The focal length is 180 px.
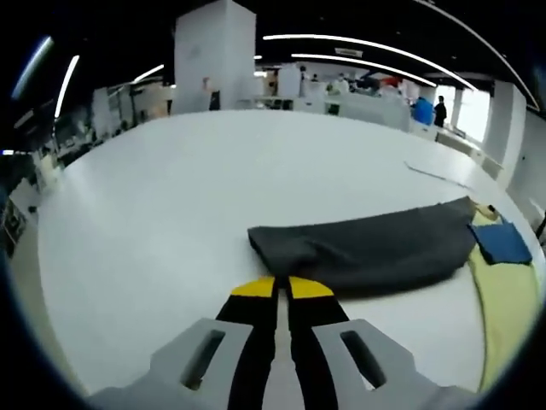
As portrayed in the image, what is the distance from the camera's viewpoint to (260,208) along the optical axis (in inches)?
9.96

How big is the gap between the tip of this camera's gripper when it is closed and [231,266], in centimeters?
6.8

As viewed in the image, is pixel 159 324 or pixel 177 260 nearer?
pixel 159 324

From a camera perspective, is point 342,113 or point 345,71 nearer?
point 342,113

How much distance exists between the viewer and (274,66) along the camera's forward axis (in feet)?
14.54

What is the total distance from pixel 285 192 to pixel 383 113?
1.00 m

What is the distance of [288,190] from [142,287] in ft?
0.82

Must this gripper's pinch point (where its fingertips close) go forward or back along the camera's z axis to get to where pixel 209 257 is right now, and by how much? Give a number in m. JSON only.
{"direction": "forward", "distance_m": 0.055}

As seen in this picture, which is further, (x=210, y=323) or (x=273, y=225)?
(x=273, y=225)

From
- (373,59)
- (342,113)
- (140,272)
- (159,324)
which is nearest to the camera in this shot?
(159,324)

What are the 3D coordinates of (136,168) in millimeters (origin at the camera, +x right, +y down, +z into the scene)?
(-411, -95, 392)

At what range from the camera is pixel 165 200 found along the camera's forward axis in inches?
10.55

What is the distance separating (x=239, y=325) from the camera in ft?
0.20

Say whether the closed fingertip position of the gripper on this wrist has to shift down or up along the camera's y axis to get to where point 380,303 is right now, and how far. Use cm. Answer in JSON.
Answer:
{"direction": "down", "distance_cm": 4.4}

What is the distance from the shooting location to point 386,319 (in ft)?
0.38

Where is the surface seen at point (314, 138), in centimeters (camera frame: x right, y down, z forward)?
(10.6, -19.6, 53.4)

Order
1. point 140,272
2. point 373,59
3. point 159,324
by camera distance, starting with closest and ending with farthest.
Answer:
point 159,324 < point 140,272 < point 373,59

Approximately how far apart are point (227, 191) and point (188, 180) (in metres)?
0.10

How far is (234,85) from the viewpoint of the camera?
7.464 ft

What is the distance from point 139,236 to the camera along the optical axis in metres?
0.19

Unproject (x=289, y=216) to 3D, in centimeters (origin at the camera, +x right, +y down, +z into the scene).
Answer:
(1.2, 1.9, 24.0)

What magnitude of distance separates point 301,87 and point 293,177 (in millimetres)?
2200

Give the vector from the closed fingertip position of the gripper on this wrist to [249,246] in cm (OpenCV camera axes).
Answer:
(-3.2, -0.1, 7.1)

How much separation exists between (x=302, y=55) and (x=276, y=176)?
6.05 m

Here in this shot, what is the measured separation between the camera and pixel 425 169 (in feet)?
1.21

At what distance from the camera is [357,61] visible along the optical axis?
4002mm

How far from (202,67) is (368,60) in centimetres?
494.5
